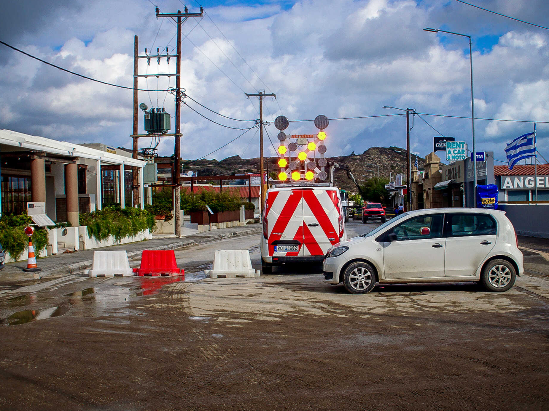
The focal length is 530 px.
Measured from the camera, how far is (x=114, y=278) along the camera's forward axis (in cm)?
1292

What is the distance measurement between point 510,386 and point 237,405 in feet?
7.87

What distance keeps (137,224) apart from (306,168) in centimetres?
1354

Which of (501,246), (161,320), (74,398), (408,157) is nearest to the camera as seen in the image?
(74,398)

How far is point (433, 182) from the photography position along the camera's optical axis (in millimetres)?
54695

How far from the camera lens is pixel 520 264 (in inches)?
380

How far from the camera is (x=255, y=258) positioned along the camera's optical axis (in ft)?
56.9

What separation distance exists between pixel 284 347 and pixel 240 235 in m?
29.0

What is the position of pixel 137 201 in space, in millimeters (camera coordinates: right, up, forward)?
(-7642, 242, 29796)

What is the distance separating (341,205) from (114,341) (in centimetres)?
775

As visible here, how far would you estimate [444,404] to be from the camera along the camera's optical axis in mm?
4351

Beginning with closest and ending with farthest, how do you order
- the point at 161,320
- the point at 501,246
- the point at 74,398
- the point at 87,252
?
the point at 74,398
the point at 161,320
the point at 501,246
the point at 87,252

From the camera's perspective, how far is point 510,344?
19.8ft

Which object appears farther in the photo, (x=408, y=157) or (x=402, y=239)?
(x=408, y=157)

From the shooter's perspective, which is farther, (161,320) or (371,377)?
(161,320)

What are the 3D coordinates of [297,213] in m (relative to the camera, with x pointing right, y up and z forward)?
(0.53, -0.18, 12.41)

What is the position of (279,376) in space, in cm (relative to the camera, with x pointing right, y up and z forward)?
(4, -163, 511)

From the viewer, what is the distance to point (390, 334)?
664 centimetres

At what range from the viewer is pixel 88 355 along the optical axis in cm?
595

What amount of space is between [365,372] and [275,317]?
273 cm

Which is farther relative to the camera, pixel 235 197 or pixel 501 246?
pixel 235 197

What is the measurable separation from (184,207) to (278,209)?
1175 inches

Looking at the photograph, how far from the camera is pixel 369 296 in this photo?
946 centimetres
